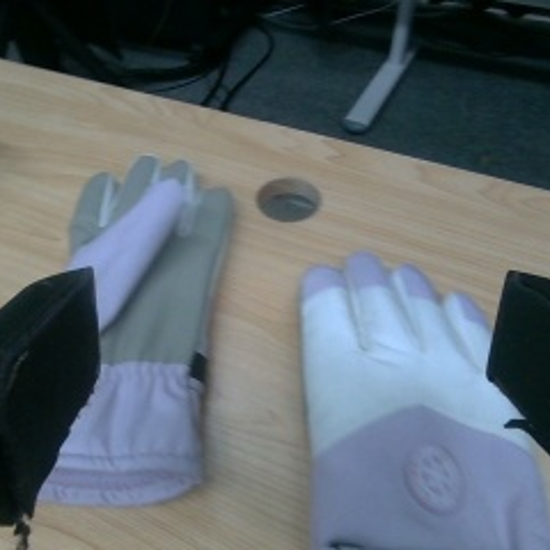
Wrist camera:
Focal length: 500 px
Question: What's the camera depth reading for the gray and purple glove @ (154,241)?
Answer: Roughly 0.301 meters from the viewpoint.

